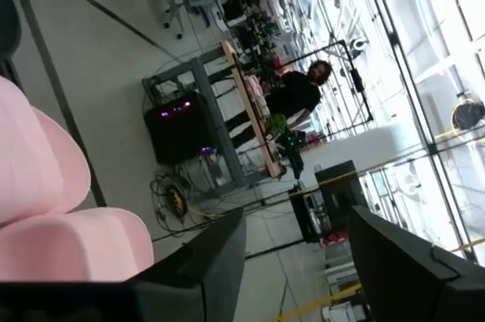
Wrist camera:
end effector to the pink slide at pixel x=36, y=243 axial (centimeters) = 3.2
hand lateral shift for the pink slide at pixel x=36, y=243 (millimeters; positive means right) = -129
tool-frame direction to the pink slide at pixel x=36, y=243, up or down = down
